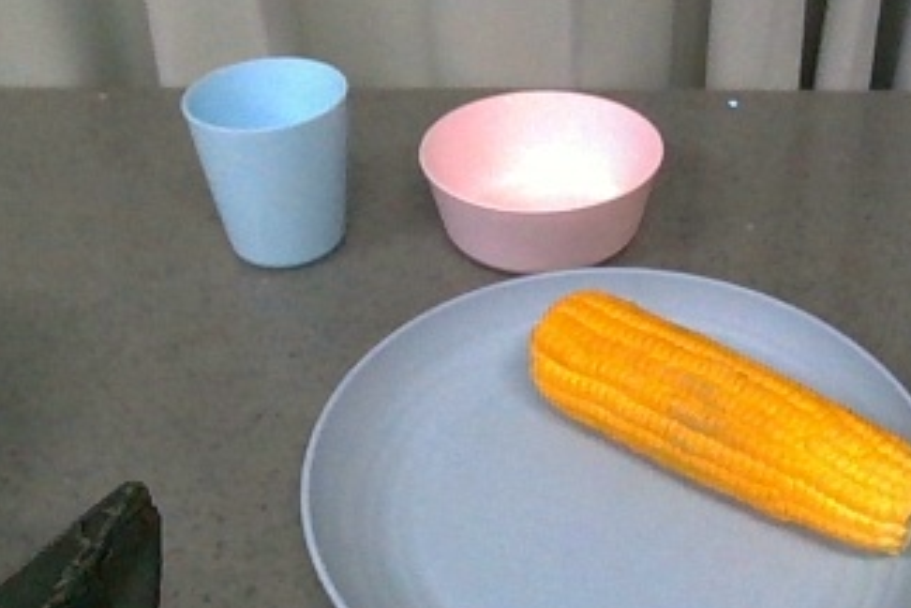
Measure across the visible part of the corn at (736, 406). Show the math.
True size ≈ 4.8 cm
Edge pixels: (698, 483), (758, 363)
Apparent size = √((758 - 698)² + (483 - 363)²) = 134 px
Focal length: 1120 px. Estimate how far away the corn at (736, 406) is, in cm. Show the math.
Distance = focal length · true size / apparent size = 1120 · 4.8 / 134 = 40.1 cm
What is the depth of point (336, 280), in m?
0.547
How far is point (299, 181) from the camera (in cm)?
52.4
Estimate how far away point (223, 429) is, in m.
0.456
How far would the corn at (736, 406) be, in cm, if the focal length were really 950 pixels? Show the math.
Distance = focal length · true size / apparent size = 950 · 4.8 / 134 = 34.0 cm
